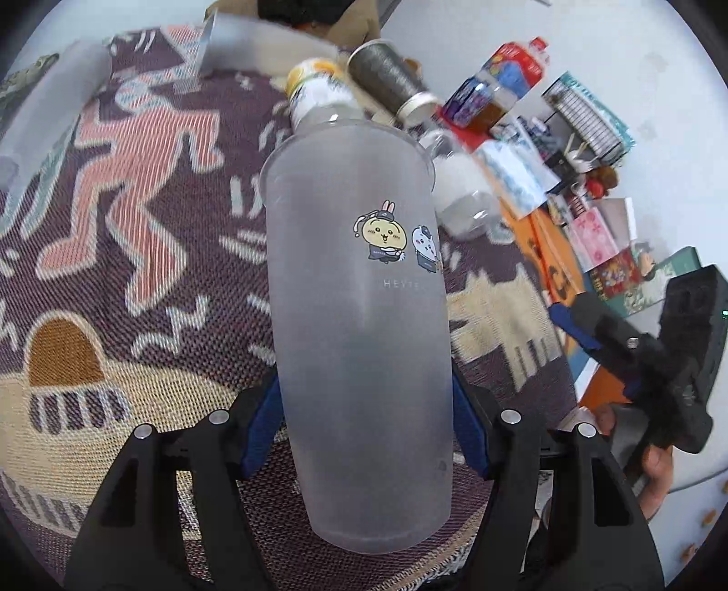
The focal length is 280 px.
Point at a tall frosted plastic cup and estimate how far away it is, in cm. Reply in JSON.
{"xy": [360, 313], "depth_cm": 8.3}
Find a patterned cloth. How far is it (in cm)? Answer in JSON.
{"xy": [135, 310], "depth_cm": 12.0}
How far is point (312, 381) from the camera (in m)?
0.084
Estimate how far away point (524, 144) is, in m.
0.596
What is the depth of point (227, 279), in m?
0.157
